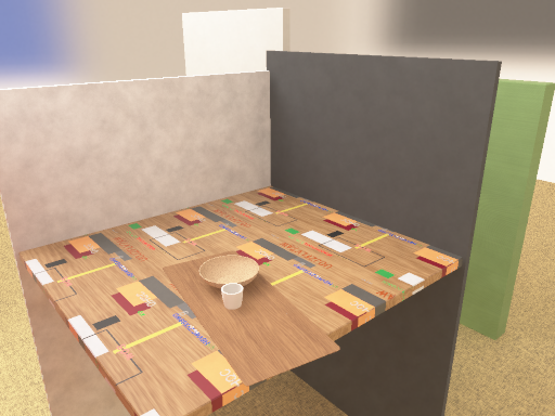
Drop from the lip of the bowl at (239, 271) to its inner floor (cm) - 4 cm
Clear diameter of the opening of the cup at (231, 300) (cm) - 4 cm
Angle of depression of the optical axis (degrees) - 21°
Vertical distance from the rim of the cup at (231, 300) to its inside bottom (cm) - 4 cm
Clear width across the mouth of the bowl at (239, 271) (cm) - 14 cm
